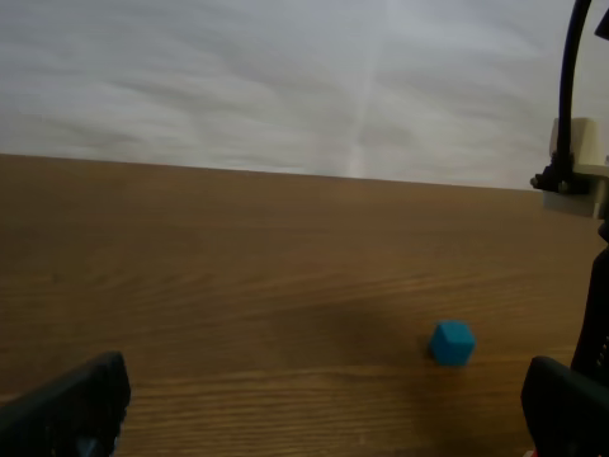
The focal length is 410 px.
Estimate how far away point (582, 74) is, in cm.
67.1
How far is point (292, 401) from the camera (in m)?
0.295
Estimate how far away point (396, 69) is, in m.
0.602
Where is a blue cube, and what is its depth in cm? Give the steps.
Position in the image: (452, 340)
Edge pixels: (430, 342), (475, 342)
Apparent size = 475 − 430 = 45 px
Real size ≈ 3.7 cm
Depth = focal length × real size / apparent size = 410 × 3.7 / 45 = 33.7 cm
